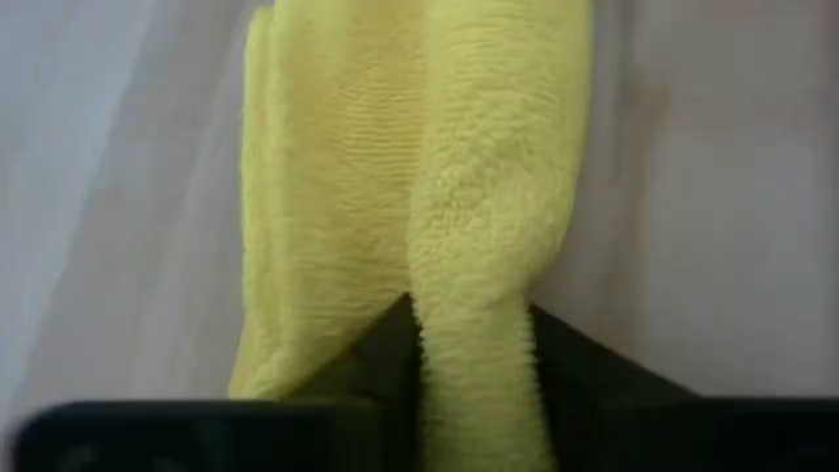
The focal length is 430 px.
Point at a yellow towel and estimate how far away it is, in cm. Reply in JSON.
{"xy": [473, 295], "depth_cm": 8.4}
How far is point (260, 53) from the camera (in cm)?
12.1
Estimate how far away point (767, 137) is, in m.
0.096
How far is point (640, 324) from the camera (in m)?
0.096
